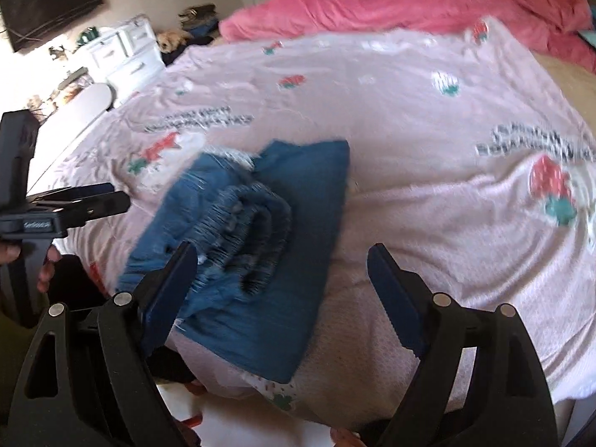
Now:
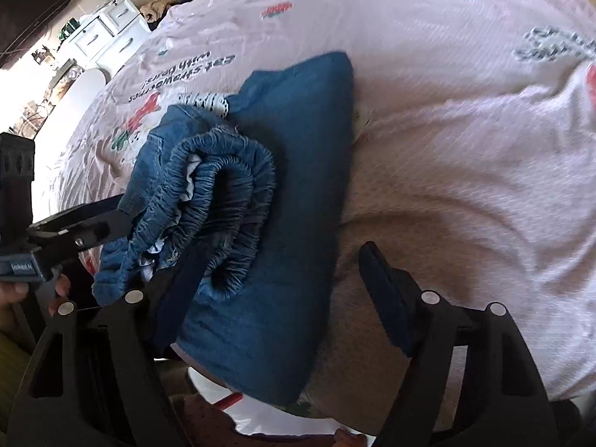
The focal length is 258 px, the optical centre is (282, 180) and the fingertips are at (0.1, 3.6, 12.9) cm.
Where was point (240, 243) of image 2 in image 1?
[261, 264]
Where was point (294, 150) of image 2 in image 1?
[304, 207]
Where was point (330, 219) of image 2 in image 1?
[324, 255]
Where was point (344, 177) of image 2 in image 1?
[336, 229]
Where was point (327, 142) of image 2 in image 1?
[327, 205]
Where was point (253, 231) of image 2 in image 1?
[273, 257]
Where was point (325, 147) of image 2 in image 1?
[325, 208]
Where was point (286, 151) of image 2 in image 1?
[299, 207]
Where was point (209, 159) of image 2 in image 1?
[247, 204]
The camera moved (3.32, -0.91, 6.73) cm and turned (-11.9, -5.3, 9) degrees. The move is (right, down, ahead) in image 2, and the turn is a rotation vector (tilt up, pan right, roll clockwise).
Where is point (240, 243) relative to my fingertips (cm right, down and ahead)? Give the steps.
Match in image 1: (261, 264)
Lens distortion: small
Without the rotation = (261, 264) rotated by (11.9, 5.3, -9) degrees = (294, 208)
Disparity in x = 294 − 240 = 54 px
Pixels from centre = 294 − 282 = 12 px
Depth = (focal length × move right − pixels from centre × move ahead) ÷ disparity = (258 × 3.32 − 12 × 6.73) ÷ 54 = (856.56 − 80.76) ÷ 54 = 775.8 ÷ 54 = 14.4 cm
Right of the camera = (x − centre x) × depth ÷ focal length = (240 − 282) × 14.4 ÷ 258 = -2.3 cm
Down from the camera = (y − centre y) × depth ÷ focal length = (243 − 180) × 14.4 ÷ 258 = 3.5 cm
Offset = (right, down, depth) − fingertips = (-2.3, 3.5, 14.4) − (0.1, 3.6, 12.9) = (-2.4, -0.1, 1.5) cm
If I closed now, would that point be between the fingertips? maybe
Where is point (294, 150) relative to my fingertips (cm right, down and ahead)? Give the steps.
Match in image 1: (304, 207)
Lens distortion: small
Without the rotation = (304, 207) rotated by (11.9, 5.3, -9) degrees = (328, 148)
Disparity in x = 328 − 294 = 34 px
Pixels from centre = 328 − 282 = 46 px
Depth = (focal length × move right − pixels from centre × move ahead) ÷ disparity = (258 × 3.32 − 46 × 6.73) ÷ 34 = (856.56 − 309.58) ÷ 34 = 546.98 ÷ 34 = 16.1 cm
Right of the camera = (x − centre x) × depth ÷ focal length = (294 − 282) × 16.1 ÷ 258 = 0.7 cm
Down from the camera = (y − centre y) × depth ÷ focal length = (150 − 180) × 16.1 ÷ 258 = -1.9 cm
Offset = (right, down, depth) − fingertips = (0.7, -1.9, 16.1) − (0.1, 3.6, 12.9) = (0.6, -5.5, 3.2) cm
If I closed now, would that point be between the fingertips? no
